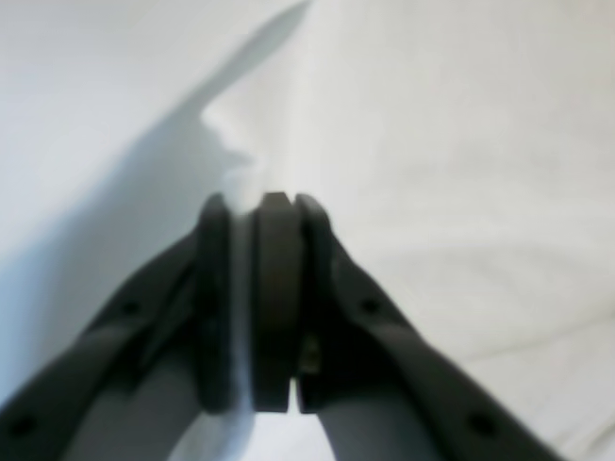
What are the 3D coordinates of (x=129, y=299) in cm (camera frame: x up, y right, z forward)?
(-1.2, -3.1, 8.6)

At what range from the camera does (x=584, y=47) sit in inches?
6.30

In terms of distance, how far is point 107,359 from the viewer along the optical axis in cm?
7.0

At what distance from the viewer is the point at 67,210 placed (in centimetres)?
13.1

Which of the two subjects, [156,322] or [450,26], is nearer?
[156,322]

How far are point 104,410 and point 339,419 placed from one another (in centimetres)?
4.6

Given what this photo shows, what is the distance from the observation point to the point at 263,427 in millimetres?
157

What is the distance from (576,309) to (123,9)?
16.6 centimetres

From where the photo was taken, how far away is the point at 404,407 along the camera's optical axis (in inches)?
2.75

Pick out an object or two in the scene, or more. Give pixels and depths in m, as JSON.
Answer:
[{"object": "T-shirt", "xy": [540, 120], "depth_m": 0.162}]

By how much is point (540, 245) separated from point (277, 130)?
9.2 cm

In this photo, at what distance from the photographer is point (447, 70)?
15.1 centimetres

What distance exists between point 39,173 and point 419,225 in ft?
0.355

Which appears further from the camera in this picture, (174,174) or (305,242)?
(174,174)

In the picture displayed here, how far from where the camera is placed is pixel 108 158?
0.432 ft

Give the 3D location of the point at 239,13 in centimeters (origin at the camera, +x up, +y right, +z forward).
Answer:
(5.6, -1.8, 13.3)

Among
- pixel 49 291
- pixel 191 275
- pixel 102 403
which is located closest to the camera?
pixel 102 403

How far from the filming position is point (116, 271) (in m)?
0.137
